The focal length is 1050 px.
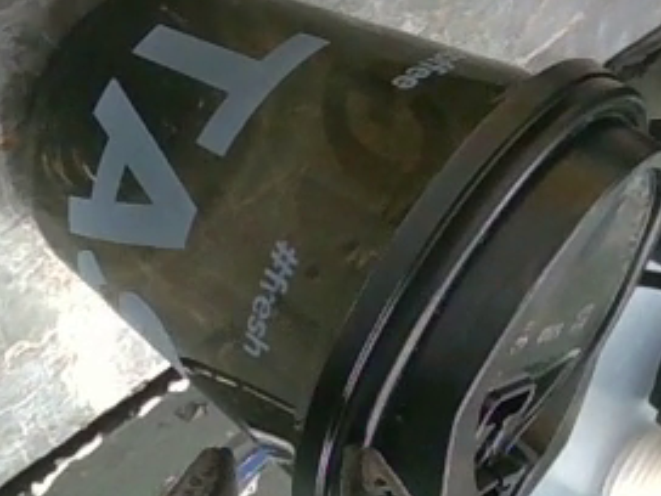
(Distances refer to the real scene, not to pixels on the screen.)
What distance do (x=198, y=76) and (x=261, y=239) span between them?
0.034 meters

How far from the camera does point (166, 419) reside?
11.56 inches

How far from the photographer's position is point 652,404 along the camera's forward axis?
80.6 cm

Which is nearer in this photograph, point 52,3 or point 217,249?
point 217,249

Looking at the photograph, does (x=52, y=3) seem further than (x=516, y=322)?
Yes

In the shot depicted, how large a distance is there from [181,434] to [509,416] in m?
0.157

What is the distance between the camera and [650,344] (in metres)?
0.732

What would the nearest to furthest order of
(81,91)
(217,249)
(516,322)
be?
(516,322) < (217,249) < (81,91)

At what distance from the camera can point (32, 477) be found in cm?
26.1

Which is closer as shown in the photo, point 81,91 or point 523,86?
point 523,86

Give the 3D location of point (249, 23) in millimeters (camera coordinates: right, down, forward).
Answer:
(-14, -39, 186)

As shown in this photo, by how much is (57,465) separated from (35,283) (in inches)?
2.39

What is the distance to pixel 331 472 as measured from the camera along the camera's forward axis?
150mm

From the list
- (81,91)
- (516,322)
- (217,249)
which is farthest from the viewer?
(81,91)

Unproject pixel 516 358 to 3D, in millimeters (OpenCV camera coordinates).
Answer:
(27, 16, 154)

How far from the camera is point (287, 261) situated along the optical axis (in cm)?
16.1

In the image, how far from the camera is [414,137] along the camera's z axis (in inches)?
6.18

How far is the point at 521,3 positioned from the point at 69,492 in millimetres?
207

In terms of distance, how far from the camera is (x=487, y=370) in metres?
0.145

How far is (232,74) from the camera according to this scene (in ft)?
0.582

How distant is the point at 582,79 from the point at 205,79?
0.062 m

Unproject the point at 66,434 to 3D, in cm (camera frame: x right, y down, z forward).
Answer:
(-6.7, 4.7, 26.1)

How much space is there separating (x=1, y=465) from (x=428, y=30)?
0.169m
